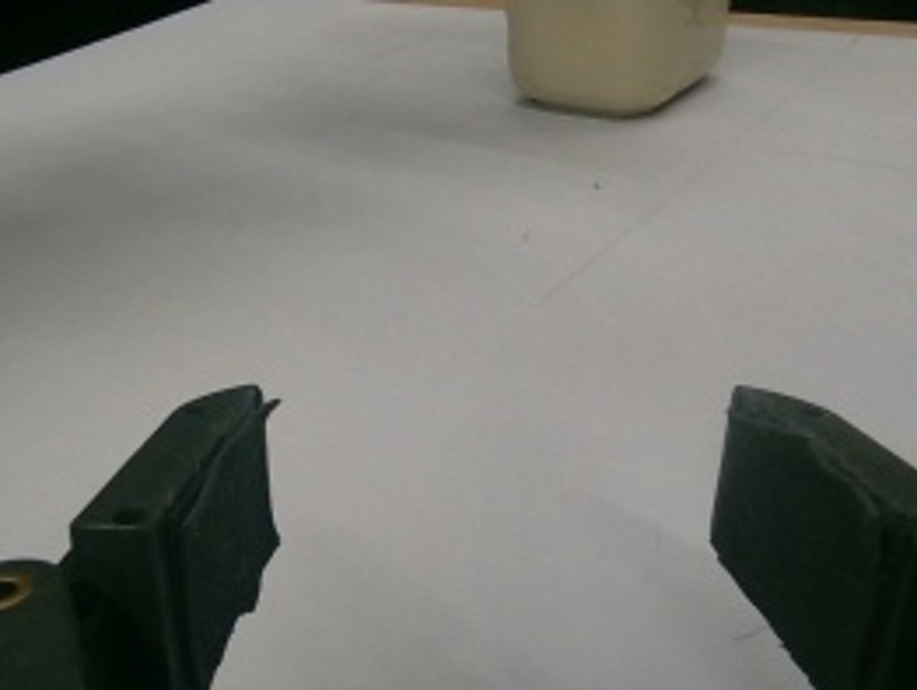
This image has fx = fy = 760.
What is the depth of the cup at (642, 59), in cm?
33.7
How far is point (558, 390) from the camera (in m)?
0.196
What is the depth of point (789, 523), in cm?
8.7
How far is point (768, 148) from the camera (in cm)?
29.2
